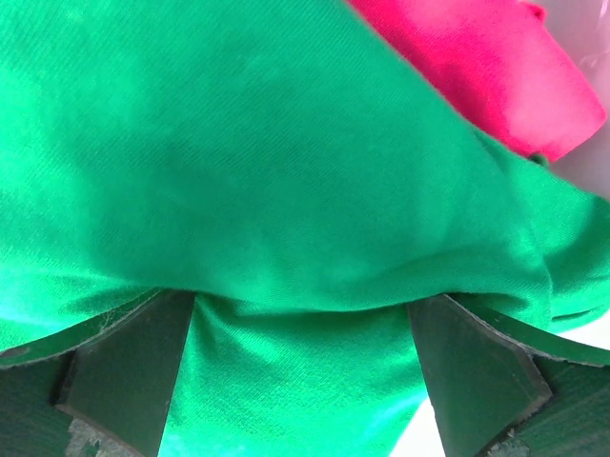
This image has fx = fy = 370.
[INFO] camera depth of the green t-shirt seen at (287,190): 11.8 cm.
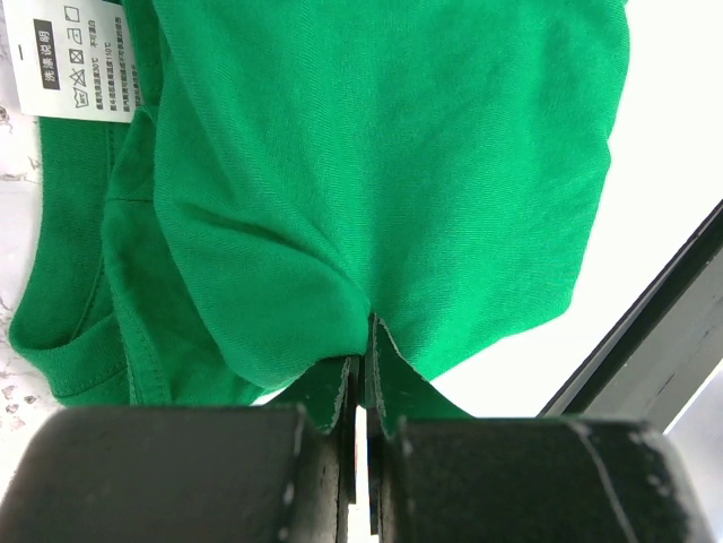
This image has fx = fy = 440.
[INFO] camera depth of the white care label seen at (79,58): 12.4 cm.
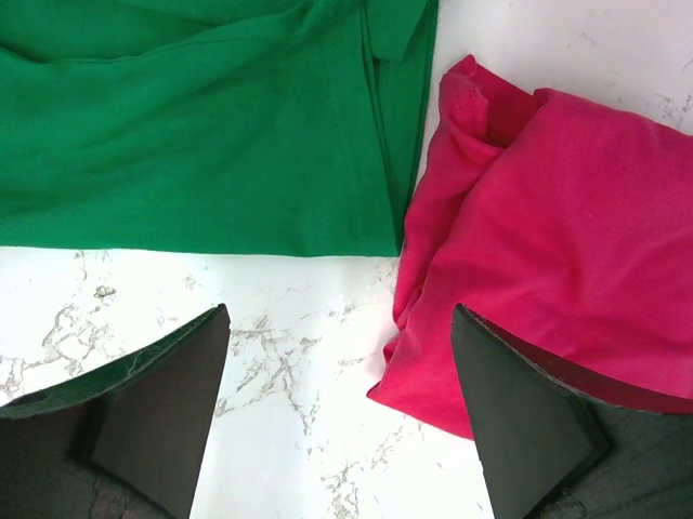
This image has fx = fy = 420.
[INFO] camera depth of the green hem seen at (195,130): 21.9 cm.
